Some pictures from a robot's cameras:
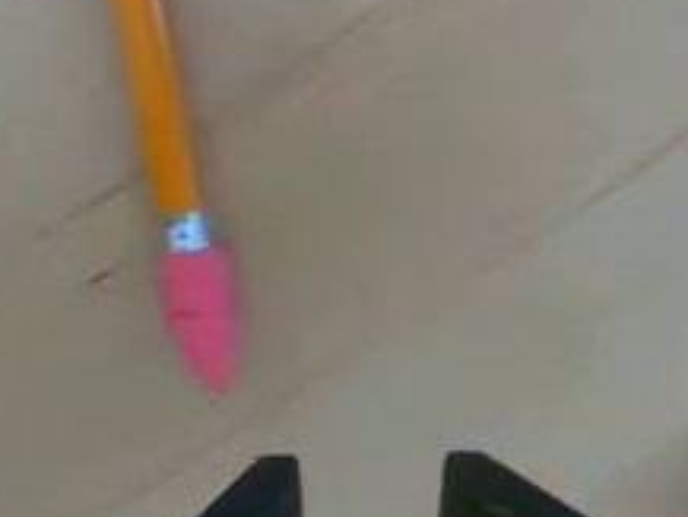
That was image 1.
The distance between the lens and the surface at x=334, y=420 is 179mm.
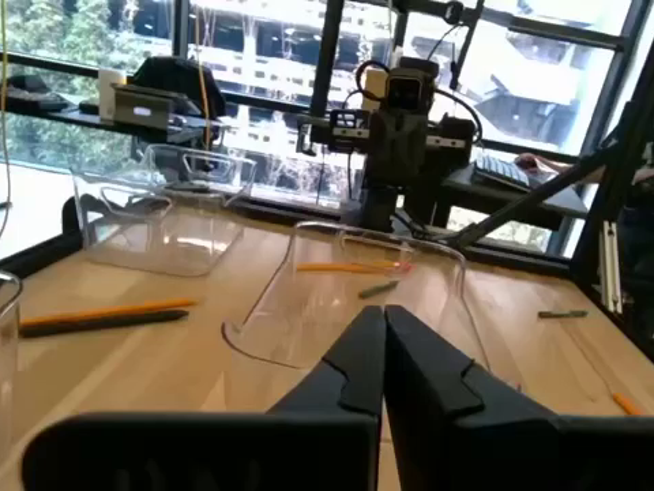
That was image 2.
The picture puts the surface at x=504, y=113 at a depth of 3357mm.
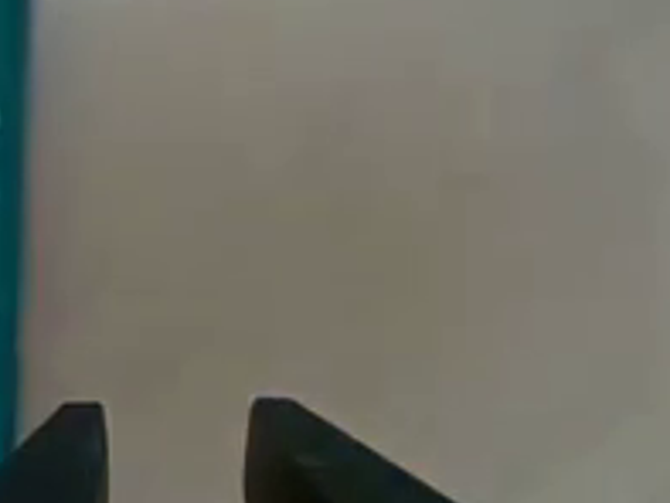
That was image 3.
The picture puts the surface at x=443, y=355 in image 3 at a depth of 169mm.
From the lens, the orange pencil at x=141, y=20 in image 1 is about 155mm away.
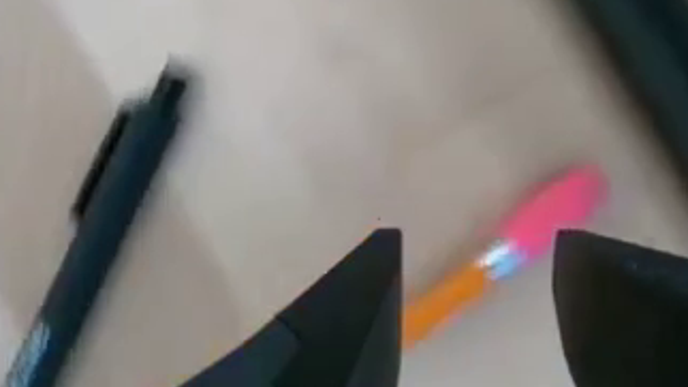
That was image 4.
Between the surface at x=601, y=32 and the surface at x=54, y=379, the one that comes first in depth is the surface at x=601, y=32.
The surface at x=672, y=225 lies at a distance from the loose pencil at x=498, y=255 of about 41mm.
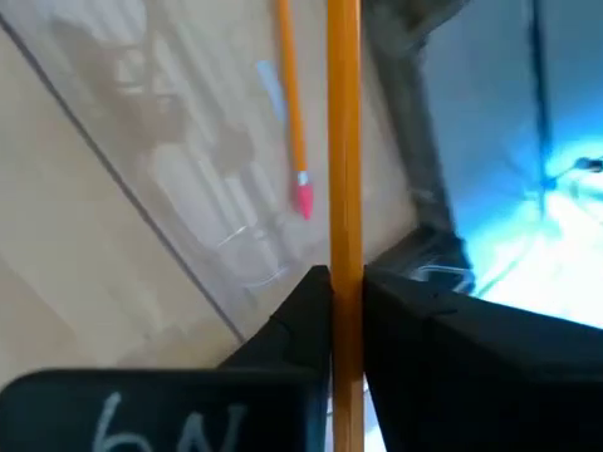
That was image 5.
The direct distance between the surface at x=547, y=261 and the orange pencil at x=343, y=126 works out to 444mm.
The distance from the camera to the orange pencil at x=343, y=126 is 80mm.
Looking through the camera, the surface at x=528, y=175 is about 372mm away.
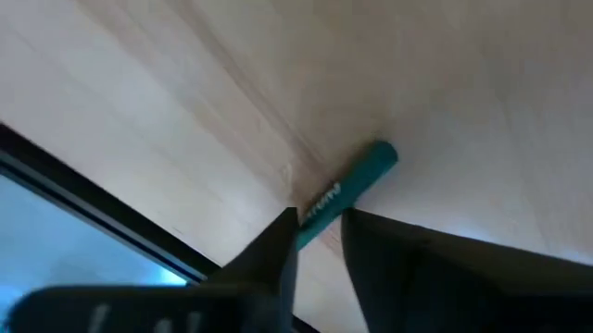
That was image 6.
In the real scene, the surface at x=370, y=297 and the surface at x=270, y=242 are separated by 34mm, point to point.
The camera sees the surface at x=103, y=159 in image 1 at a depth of 162mm.
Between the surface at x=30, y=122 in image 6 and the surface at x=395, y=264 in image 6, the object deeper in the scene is the surface at x=30, y=122 in image 6.
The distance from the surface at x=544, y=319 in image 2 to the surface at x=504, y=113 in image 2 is 3187mm.
